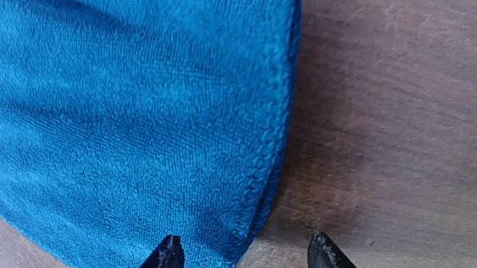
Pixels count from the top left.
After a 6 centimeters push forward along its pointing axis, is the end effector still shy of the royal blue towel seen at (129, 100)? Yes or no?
No
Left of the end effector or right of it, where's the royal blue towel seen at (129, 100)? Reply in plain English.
With the gripper as reference, the royal blue towel seen at (129, 100) sits to the left.
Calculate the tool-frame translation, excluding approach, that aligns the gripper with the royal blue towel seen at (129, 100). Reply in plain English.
The alignment correction needed for the royal blue towel seen at (129, 100) in the gripper's own frame is 4.2 centimeters left and 4.6 centimeters up.
